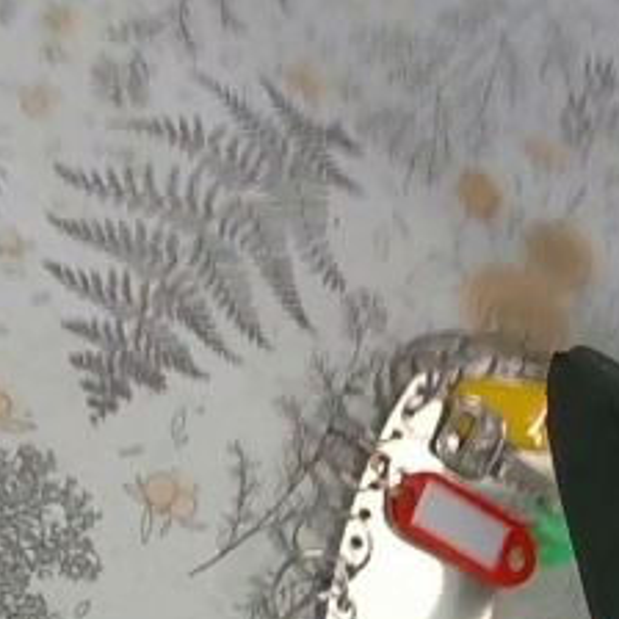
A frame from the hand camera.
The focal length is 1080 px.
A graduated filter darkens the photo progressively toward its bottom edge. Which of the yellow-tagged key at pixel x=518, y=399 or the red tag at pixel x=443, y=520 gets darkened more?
the red tag

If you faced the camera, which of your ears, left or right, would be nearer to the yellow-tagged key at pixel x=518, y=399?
left

